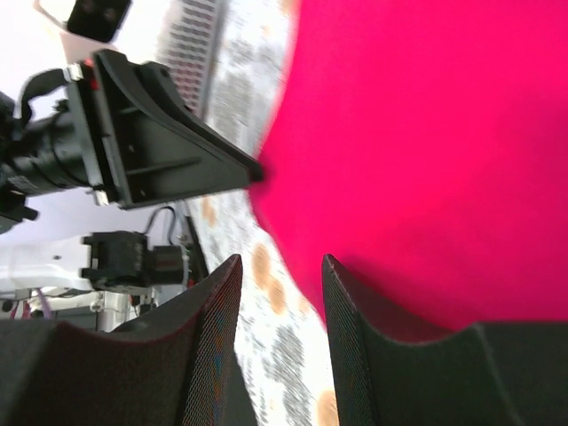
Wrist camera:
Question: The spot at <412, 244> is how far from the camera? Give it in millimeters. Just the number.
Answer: 136

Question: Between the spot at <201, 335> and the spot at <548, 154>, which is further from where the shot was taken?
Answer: spot at <548, 154>

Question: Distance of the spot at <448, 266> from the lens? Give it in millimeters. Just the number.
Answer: 123

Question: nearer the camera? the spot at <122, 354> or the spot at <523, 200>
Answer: spot at <122, 354>

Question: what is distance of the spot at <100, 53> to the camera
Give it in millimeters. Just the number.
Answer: 209

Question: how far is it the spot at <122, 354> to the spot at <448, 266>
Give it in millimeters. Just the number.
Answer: 111

